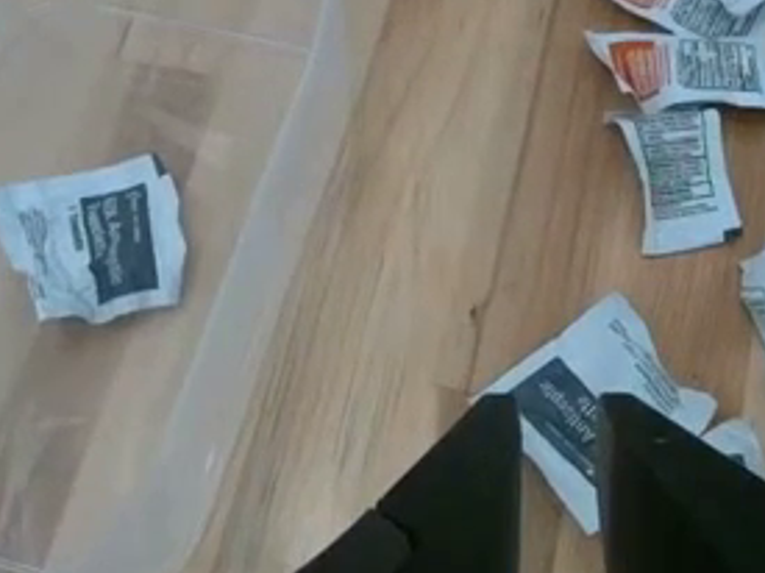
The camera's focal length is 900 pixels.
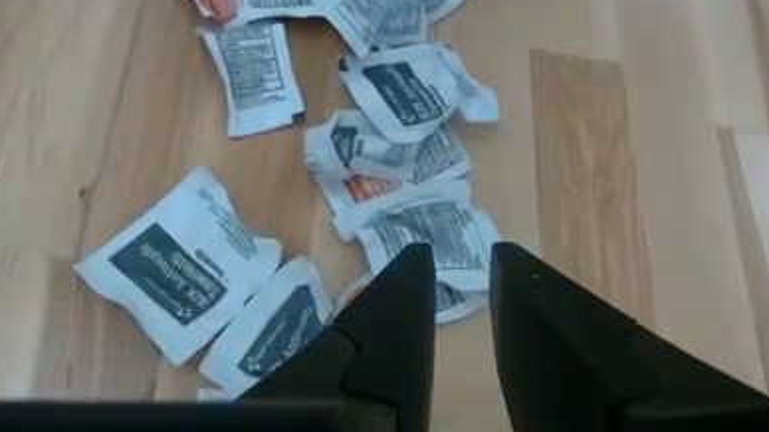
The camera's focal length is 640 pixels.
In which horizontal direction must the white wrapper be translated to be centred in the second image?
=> right
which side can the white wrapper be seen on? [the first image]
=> right
